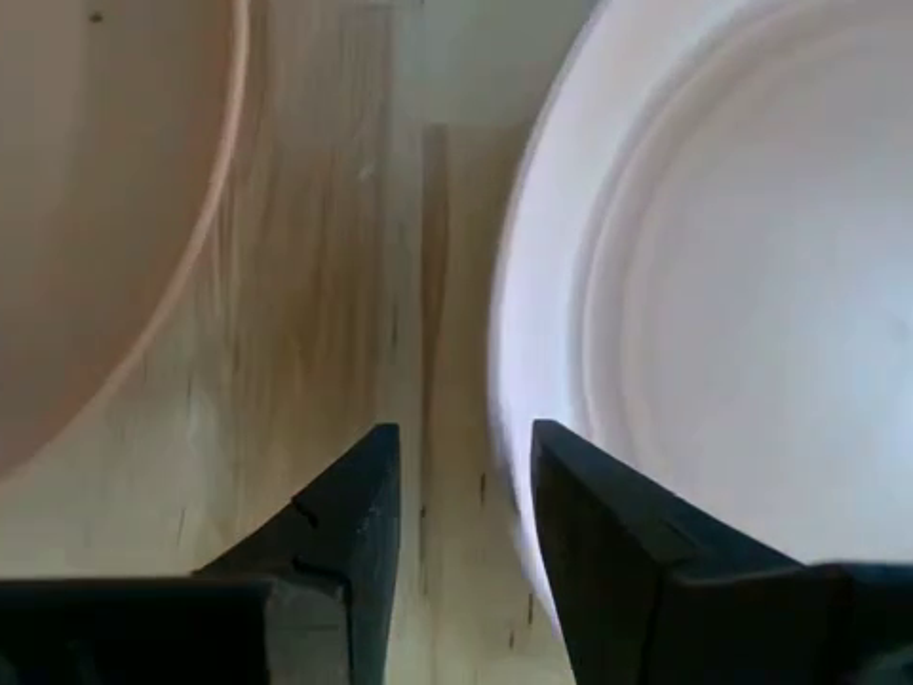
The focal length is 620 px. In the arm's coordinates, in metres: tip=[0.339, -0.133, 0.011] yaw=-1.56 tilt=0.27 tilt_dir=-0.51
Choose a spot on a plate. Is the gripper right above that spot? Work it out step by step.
Plate: at (752, 292)
Spot straight below the gripper: (448, 420)
Gap right in the image ≈ 0.066 m
Gap up in the image ≈ 0.026 m
Image right, in the arm's axes = (cos(yaw), sin(yaw)) = (cos(-1.56), sin(-1.56)) = (0.011, -1.000)
Image up, in the arm's axes = (-sin(yaw), cos(yaw)) = (1.000, 0.011)
Move = gap right × image right + gap up × image up = 0.066 × (0.011, -1.000) + 0.026 × (1.000, 0.011) = (0.027, -0.066) m
Target = tip + move = (0.339, -0.133) + (0.027, -0.066) = (0.366, -0.199) m
Distance to move = √(0.027² + (-0.066)²) = 0.071 m
Lined up (within 0.02 m)? 0.071 ≥ 0.02, so no
